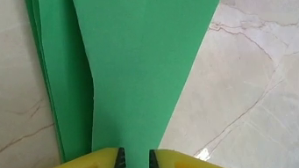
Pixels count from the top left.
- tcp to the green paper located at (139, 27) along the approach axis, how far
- around 2.1 cm
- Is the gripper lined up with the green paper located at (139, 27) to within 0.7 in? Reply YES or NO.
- NO
